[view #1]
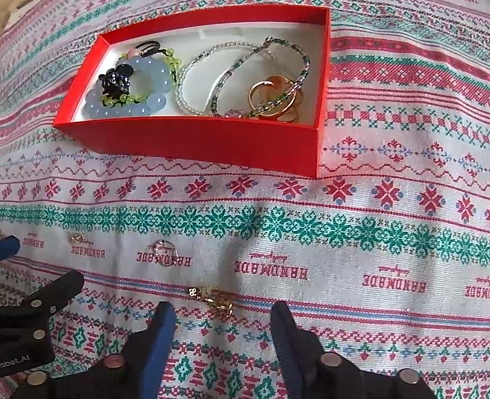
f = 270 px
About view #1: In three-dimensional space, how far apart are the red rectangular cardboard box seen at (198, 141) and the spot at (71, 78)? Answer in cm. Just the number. 21.5
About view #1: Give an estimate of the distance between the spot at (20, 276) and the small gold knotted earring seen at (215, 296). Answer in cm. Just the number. 20.4
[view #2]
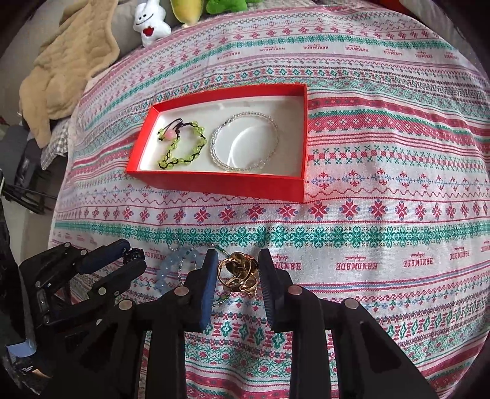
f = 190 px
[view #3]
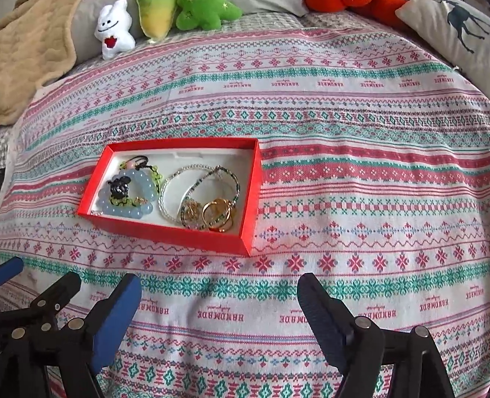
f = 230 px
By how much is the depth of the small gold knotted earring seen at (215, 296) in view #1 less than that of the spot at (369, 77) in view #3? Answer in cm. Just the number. 14.6
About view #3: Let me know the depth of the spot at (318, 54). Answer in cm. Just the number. 33.1
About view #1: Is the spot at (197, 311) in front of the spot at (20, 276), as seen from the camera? Yep
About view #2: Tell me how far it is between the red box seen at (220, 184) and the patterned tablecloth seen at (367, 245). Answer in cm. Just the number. 14.4
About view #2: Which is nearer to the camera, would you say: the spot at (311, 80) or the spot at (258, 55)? spot at (311, 80)
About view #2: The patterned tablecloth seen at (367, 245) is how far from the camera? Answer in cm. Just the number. 13.9
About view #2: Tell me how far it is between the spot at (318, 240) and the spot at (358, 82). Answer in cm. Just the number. 21.7
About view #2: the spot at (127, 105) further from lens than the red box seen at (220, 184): Yep
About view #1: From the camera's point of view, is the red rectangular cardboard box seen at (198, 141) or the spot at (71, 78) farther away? spot at (71, 78)
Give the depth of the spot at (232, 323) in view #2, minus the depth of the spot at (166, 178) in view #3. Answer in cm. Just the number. -6.6
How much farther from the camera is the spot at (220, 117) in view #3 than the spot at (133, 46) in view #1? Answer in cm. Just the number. 10.8
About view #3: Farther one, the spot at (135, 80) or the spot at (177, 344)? spot at (135, 80)
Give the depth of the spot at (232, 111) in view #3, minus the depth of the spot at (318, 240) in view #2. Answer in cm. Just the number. 14.3
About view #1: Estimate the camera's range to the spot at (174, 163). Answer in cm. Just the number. 19.1
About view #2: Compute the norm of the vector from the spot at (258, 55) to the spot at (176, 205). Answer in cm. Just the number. 26.0
